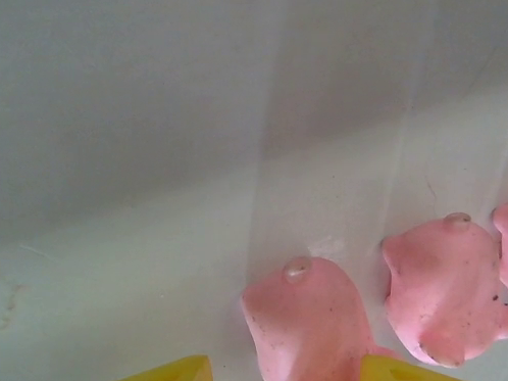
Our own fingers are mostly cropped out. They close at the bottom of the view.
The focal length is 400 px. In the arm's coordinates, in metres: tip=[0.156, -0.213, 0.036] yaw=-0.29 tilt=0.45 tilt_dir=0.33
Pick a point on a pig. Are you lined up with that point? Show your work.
Pig: at (447, 313)
Spot straight below the gripper: (279, 366)
Offset right in the image ~ 0.046 m
Offset up in the image ~ 0.008 m
Image right, in the arm's axes = (cos(yaw), sin(yaw)) = (cos(-0.29), sin(-0.29)) = (0.958, -0.286)
Image up, in the arm's axes = (-sin(yaw), cos(yaw)) = (0.286, 0.958)
Move = offset right * image right + offset up * image up = 0.046 * (0.958, -0.286) + 0.008 * (0.286, 0.958) = (0.046, -0.005) m
New position = tip + move = (0.156, -0.213) + (0.046, -0.005) = (0.202, -0.218) m
Distance to move = sqrt(0.046**2 + (-0.005)**2) = 0.046 m
Lined up (within 0.02 m)? 0.046 >= 0.02, so no
